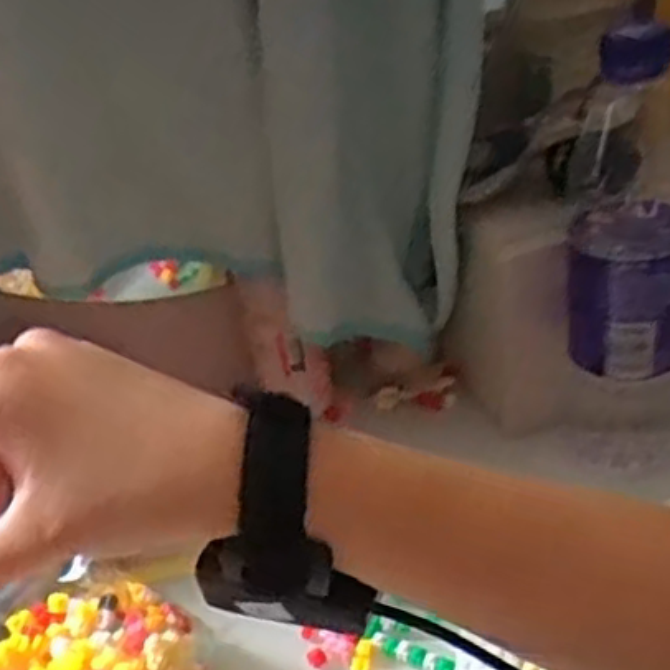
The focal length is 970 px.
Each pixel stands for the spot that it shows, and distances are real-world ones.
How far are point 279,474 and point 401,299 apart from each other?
275 mm

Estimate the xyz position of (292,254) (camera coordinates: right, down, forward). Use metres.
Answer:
(-0.023, -0.043, 0.550)

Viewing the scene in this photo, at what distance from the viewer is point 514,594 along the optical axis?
1.124 ft

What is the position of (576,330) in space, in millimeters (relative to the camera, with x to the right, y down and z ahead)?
(122, -2, 490)

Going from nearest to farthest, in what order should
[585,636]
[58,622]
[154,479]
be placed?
[154,479] → [585,636] → [58,622]

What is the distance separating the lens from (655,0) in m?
0.571

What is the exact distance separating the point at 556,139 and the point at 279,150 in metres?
0.150

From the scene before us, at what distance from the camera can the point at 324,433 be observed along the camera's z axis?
12.64 inches

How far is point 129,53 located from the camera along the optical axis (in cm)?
48.6

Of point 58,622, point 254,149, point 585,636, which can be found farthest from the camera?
point 254,149

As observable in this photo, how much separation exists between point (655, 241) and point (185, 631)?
0.938 feet

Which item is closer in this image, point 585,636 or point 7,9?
point 585,636

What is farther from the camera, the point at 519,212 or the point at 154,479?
the point at 519,212

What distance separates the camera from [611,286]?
47.4 cm

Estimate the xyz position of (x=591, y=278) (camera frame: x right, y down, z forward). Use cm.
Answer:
(12.5, -2.7, 47.5)

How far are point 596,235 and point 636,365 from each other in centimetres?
6.9

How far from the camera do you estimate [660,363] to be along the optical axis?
0.491 metres

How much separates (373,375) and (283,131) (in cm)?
15.6

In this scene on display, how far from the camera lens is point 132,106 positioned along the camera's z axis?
499mm

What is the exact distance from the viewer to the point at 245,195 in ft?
1.739

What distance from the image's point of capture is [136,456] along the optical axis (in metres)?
0.304

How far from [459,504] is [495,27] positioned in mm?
338

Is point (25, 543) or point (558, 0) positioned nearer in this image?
point (25, 543)
